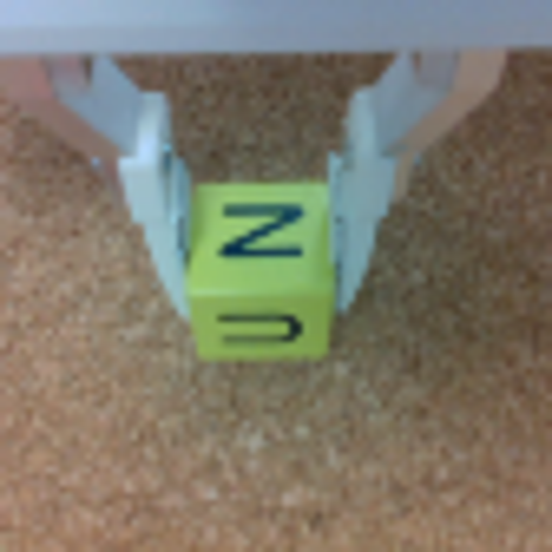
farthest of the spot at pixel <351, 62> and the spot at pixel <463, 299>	spot at pixel <351, 62>
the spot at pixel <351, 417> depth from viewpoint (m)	0.197
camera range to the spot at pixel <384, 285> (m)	0.213
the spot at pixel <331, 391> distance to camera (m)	0.201
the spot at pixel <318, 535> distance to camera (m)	0.185
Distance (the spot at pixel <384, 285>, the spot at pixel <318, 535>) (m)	0.075
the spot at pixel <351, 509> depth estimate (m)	0.187
